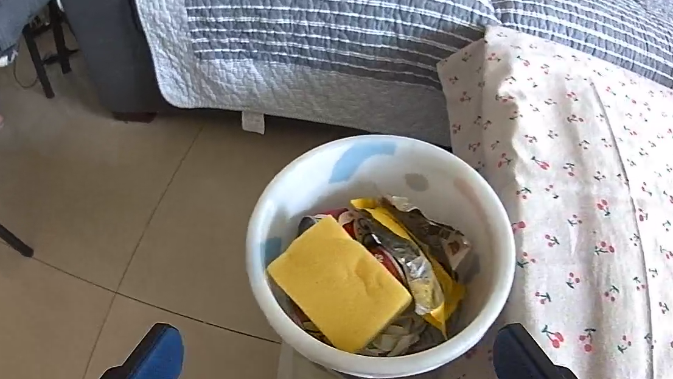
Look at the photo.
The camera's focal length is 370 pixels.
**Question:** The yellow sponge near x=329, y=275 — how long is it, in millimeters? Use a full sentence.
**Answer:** Along its longest axis, the yellow sponge near x=329, y=275 measures 83 mm.

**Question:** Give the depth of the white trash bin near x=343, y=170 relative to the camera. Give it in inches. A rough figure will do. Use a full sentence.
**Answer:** The distance between the lens and the white trash bin near x=343, y=170 is 12 in.

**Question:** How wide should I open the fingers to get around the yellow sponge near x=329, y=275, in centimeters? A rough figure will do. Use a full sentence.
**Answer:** The real width of the yellow sponge near x=329, y=275 is roughly 6 cm.

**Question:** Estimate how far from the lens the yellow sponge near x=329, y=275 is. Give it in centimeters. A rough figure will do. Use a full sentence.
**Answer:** The range from the camera to the yellow sponge near x=329, y=275 is 24 cm.

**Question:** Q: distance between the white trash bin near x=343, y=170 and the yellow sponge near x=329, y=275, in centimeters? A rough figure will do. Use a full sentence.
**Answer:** Between the white trash bin near x=343, y=170 and the yellow sponge near x=329, y=275, the distance is 10 cm.

